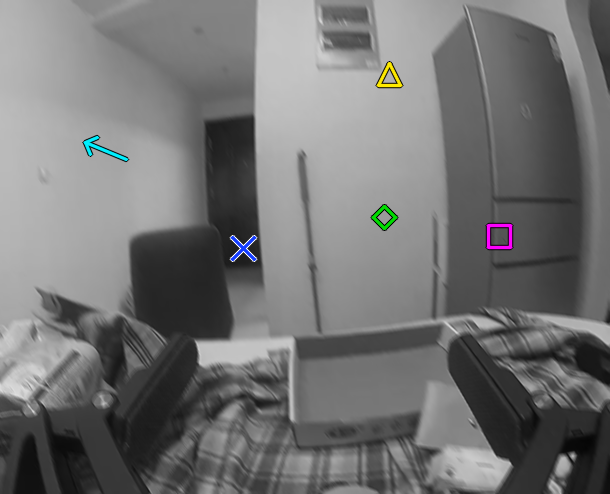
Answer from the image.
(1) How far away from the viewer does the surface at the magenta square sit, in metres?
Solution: Around 0.94 m.
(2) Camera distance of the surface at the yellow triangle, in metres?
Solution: I'd estimate 1.32 m.
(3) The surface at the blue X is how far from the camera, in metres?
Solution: Roughly 4.18 m.
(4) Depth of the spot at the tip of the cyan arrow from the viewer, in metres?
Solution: The spot at the tip of the cyan arrow sits about 1.59 m away.
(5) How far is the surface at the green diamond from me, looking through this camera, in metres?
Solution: 1.44 m from the camera.
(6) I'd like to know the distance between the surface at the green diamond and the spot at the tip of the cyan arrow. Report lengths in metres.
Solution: It's about 2.01 m.
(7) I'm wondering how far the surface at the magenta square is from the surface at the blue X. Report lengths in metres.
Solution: I'd say 3.60 m.
